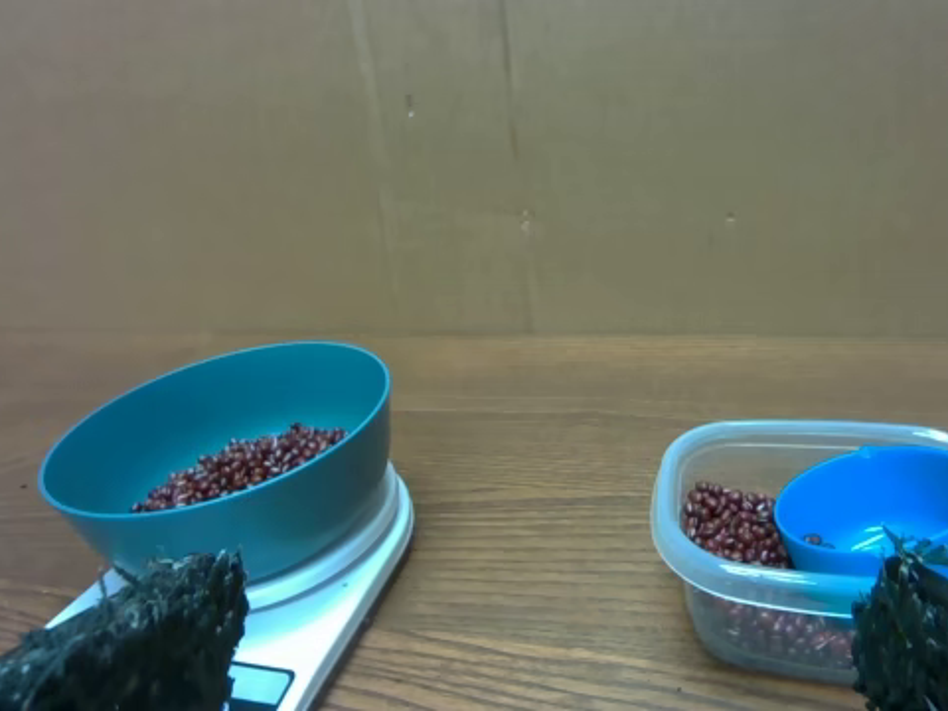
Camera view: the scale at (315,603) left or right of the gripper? left
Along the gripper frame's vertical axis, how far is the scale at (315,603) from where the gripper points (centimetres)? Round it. 17 centimetres down
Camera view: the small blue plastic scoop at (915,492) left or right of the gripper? right
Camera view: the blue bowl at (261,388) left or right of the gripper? left
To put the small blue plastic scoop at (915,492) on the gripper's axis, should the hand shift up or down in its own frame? down
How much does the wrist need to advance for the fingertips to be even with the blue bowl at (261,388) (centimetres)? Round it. 29 centimetres
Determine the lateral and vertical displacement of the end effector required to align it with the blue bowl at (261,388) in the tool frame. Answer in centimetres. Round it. 19 centimetres left; 12 centimetres down
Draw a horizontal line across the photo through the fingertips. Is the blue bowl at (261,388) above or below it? above
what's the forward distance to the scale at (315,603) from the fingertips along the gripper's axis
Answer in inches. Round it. 6 inches
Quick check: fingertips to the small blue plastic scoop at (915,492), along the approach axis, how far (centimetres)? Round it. 18 centimetres
